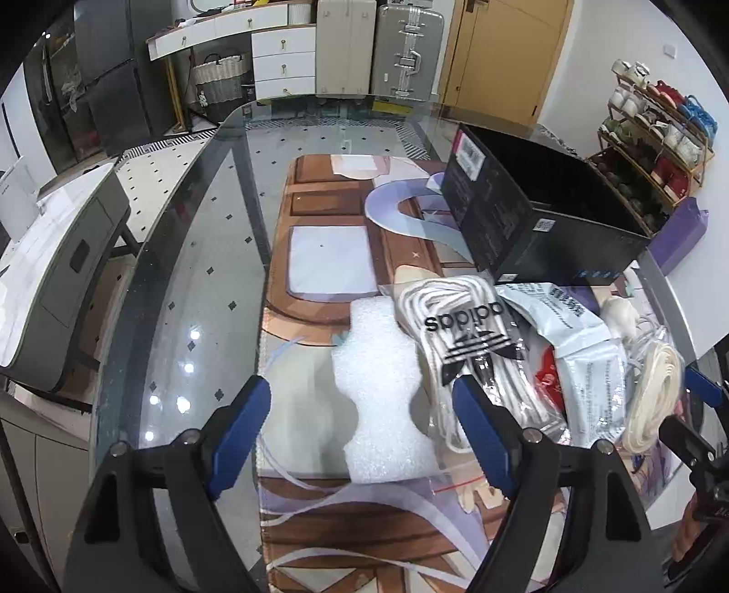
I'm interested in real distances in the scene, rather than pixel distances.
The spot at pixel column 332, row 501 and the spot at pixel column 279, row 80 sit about 1717 millimeters from each other.
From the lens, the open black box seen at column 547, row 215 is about 127 millimeters away.
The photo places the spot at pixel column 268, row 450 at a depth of 120 millimeters.
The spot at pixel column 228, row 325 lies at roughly 162 millimeters from the camera.
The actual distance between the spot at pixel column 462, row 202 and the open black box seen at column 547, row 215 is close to 86 millimeters.
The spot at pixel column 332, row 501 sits 109 millimeters from the camera.
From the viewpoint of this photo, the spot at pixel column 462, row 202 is 203 millimeters away.
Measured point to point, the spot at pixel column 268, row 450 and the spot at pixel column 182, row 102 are 2088 millimeters apart.
